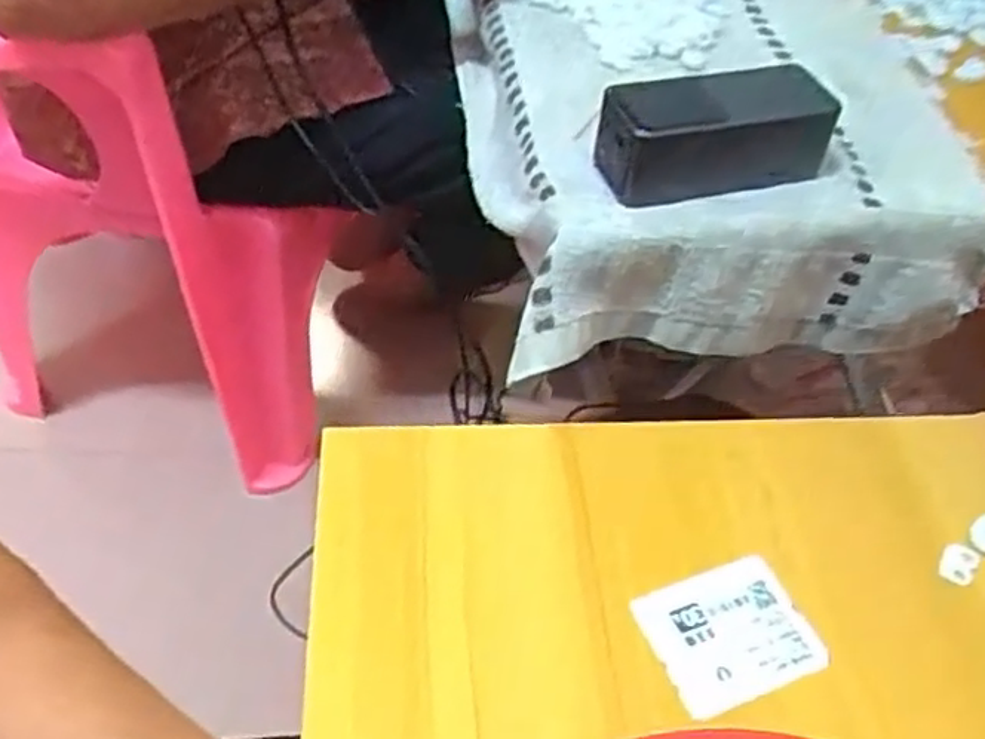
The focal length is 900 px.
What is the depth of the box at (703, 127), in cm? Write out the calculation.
Edge pixels: (594, 150), (837, 121)
Actual size: about 14.0 cm
Size in pixels = sqrt((837 - 594)^2 + (150 - 121)^2) = 245 px
Distance from the camera = focal length * actual size / size in pixels = 900 * 14.0 / 245 = 51.4 cm
